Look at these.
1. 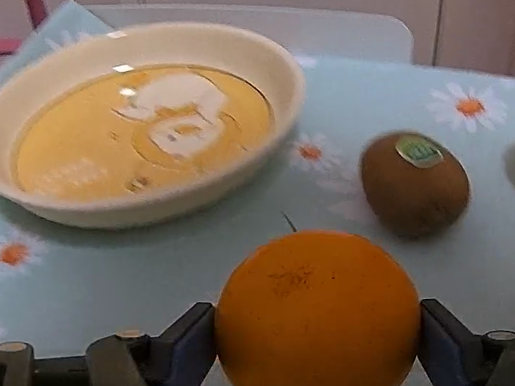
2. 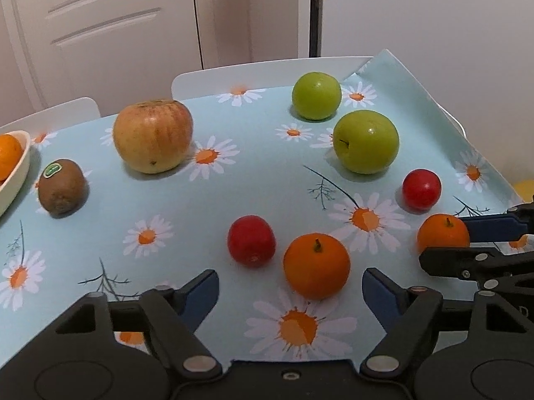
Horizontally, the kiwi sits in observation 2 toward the left.
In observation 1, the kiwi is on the right.
